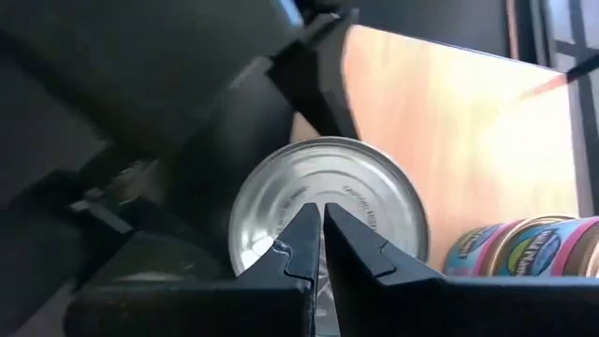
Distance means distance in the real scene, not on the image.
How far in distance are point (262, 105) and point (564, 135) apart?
224 mm

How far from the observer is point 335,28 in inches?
4.91

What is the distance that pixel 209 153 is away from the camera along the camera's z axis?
0.224 meters

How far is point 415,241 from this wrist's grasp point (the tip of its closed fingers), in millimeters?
48

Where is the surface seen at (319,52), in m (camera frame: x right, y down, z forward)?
(0.009, -0.047, 0.124)

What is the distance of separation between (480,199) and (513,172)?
34mm

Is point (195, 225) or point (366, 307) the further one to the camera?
point (195, 225)

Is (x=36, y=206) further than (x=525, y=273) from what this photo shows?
No

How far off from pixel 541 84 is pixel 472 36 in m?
0.085

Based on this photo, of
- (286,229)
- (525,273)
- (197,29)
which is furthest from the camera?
(525,273)

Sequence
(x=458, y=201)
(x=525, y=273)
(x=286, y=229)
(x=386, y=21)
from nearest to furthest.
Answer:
(x=286, y=229) → (x=525, y=273) → (x=458, y=201) → (x=386, y=21)

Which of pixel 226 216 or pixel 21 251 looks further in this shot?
pixel 226 216

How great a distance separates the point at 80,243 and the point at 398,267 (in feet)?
0.322

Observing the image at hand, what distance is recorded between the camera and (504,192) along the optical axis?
0.659 ft

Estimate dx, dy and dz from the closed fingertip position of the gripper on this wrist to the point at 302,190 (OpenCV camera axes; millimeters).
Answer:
(-8, -9, 28)

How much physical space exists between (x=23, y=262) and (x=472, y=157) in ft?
0.763

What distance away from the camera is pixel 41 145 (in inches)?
8.26

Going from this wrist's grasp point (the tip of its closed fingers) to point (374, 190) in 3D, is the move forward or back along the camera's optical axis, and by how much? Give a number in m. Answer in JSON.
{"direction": "forward", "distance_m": 0.026}

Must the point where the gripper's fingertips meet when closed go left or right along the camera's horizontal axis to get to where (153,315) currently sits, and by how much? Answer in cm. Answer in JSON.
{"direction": "left", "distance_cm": 2.7}

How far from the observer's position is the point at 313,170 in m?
0.139

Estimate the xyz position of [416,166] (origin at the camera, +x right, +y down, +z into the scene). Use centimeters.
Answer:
(7.8, -0.2, 19.8)

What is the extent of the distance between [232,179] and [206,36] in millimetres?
165

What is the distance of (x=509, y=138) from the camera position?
0.213 meters

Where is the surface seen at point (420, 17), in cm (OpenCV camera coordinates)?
(11.6, -14.2, 28.4)

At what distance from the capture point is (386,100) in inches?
8.18

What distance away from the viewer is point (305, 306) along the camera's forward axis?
39mm

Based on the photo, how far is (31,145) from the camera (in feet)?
0.685
